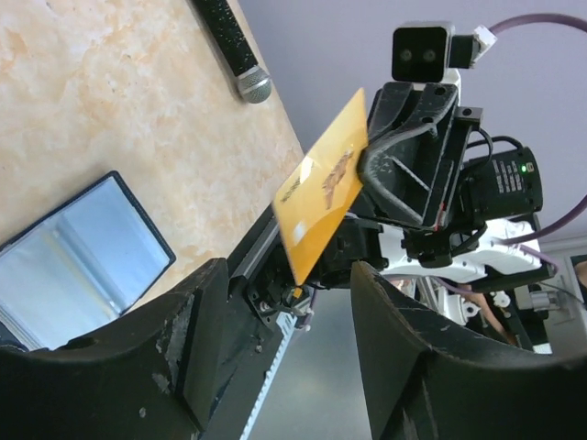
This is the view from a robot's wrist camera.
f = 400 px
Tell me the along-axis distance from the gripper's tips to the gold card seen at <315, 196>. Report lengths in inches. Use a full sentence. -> For the fingertips to be even with the gold card seen at <315, 196>, the arm must advance 1.5 inches.
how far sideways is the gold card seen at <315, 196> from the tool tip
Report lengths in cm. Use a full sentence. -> The TCP must translate sideways to align with the gold card seen at <315, 196>, by 1.3 centimeters to the right.
